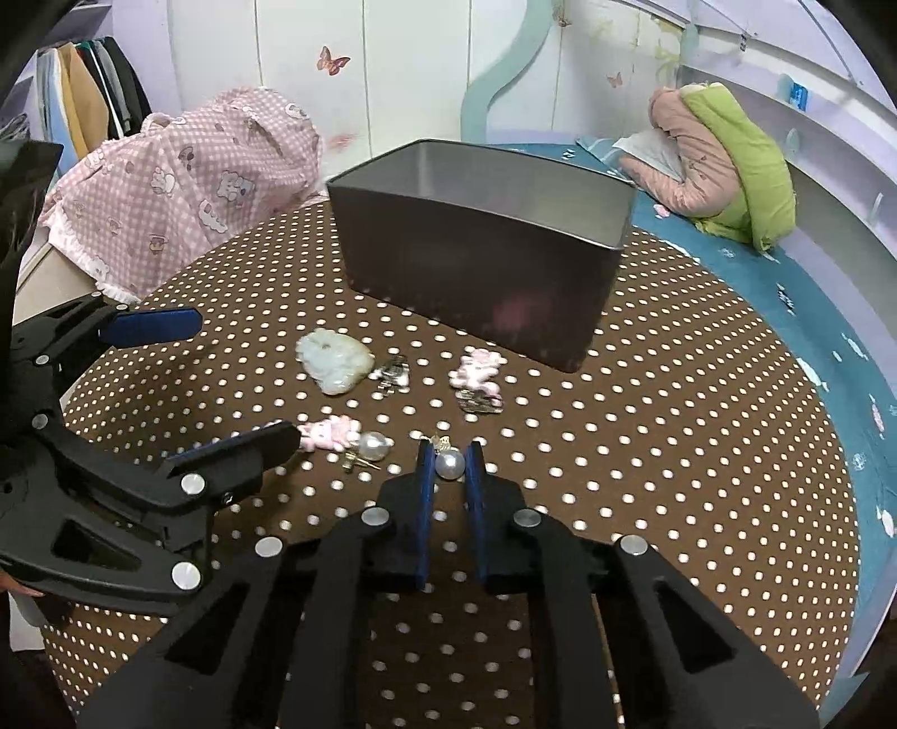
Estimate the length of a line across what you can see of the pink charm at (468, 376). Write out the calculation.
Actual size ≈ 2.0 cm
Endpoints: (449, 376), (493, 376)
Size in pixels = 493 - 449 = 44 px
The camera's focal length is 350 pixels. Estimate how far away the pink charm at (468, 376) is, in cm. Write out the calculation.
Depth = focal length * actual size / size in pixels = 350 * 2.0 / 44 = 15.9 cm
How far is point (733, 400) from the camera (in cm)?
14.3
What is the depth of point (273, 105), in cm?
74.2
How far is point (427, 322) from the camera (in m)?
0.182
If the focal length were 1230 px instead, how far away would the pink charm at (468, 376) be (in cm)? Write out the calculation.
Depth = focal length * actual size / size in pixels = 1230 * 2.0 / 44 = 55.9 cm
